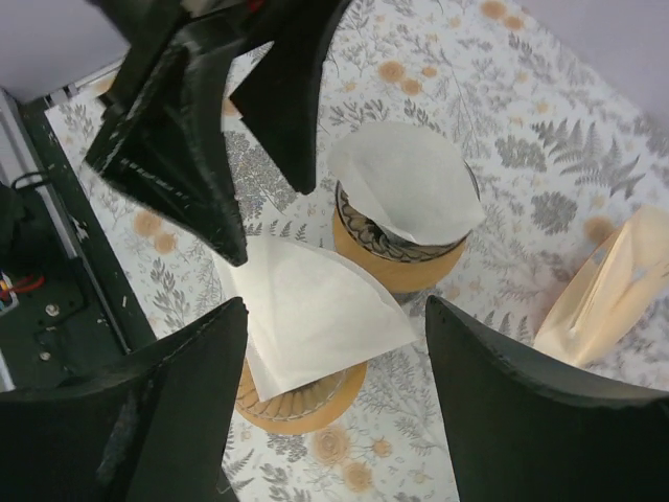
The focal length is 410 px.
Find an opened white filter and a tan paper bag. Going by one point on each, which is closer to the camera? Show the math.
Opened white filter: pixel (402, 192), depth ≈ 34.8 cm
Tan paper bag: pixel (606, 283), depth ≈ 38.3 cm
Depths: 34.8 < 38.3
Closer: opened white filter
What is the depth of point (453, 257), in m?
0.354
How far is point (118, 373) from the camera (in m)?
0.081
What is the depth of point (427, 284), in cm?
35.0
